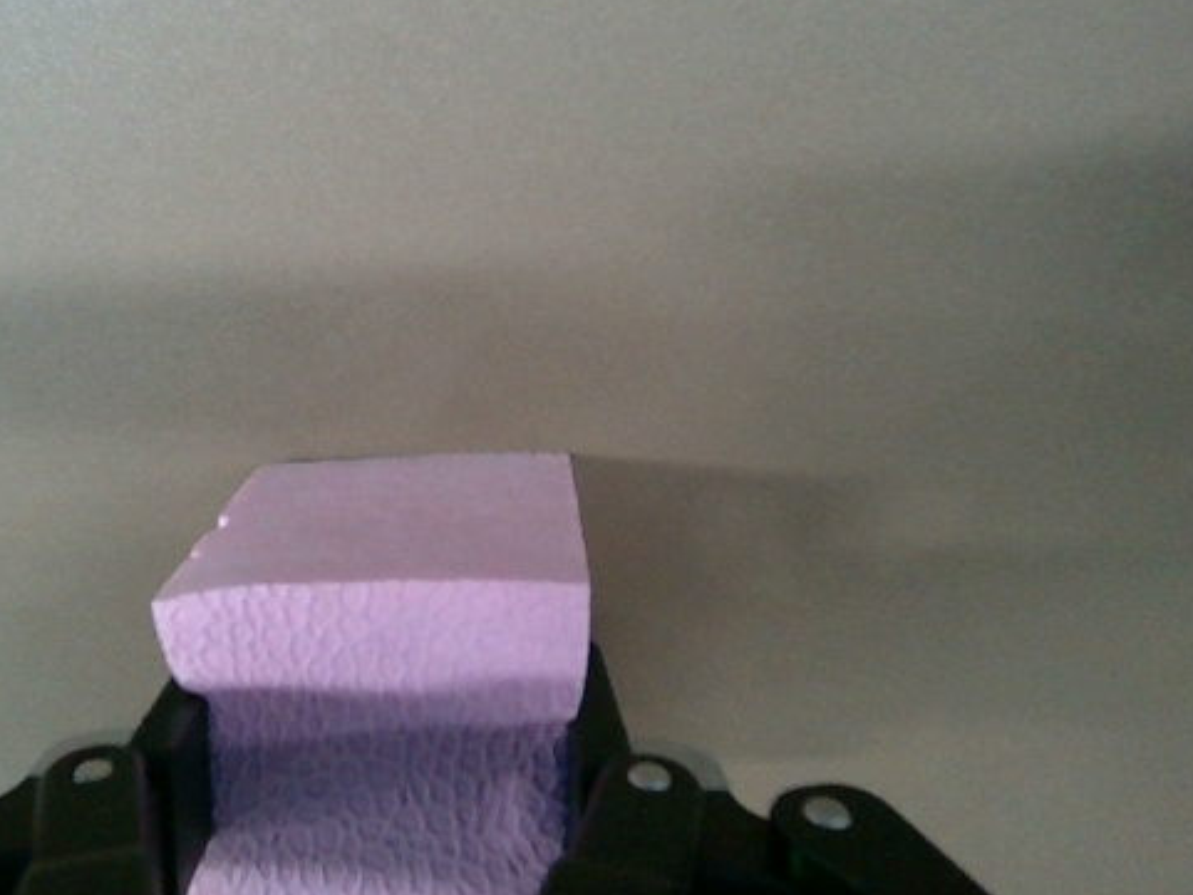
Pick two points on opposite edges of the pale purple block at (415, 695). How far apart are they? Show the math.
Physical size ~ 5.0 cm
Opposite edges: (210, 697), (579, 694)
Size in pixels = sqrt((579 - 210)**2 + (697 - 694)**2) = 369 px
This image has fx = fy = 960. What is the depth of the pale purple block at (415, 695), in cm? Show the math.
Depth = focal length * physical size / size in pixels = 960 * 5.0 / 369 = 13.0 cm
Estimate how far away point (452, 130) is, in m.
0.17
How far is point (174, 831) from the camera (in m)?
0.12
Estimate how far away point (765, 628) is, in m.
0.19
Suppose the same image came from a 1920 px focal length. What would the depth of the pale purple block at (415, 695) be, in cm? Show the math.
Depth = focal length * physical size / size in pixels = 1920 * 5.0 / 369 = 26.0 cm
